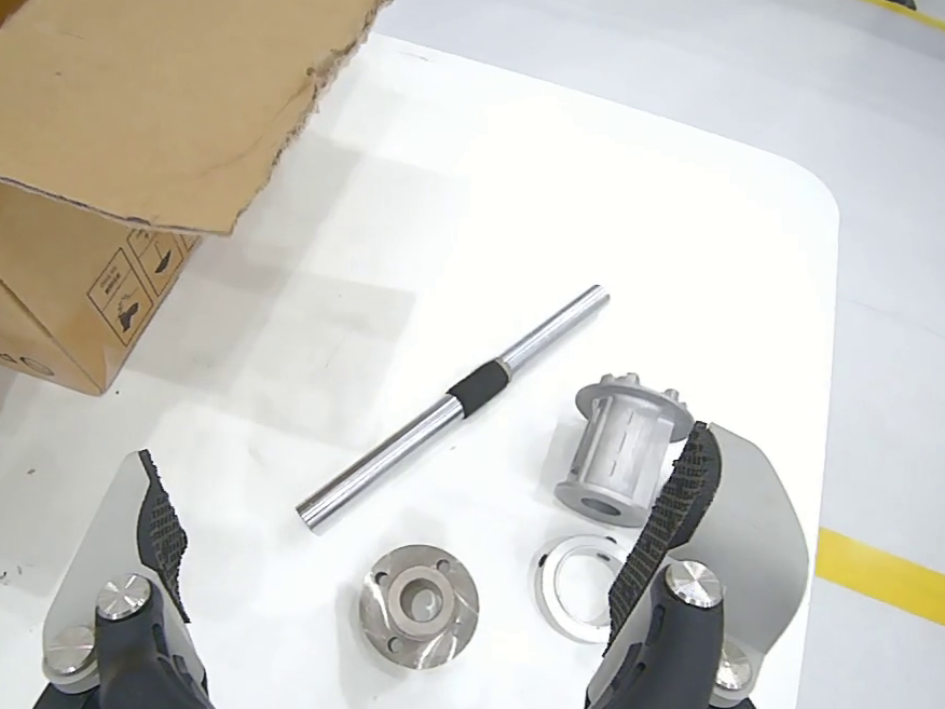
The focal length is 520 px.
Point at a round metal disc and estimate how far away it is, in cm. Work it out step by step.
Pixel: (416, 604)
Opposite edges: (418, 545), (418, 668)
Span in pixels = 668 - 545 = 123 px
Real span ≈ 5.5 cm
Distance = focal length · real span / span in pixels = 520 · 5.5 / 123 = 23.3 cm
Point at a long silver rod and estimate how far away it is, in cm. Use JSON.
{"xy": [446, 410], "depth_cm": 27.7}
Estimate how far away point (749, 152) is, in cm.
39.8
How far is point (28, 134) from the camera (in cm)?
15.5
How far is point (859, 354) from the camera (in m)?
1.138
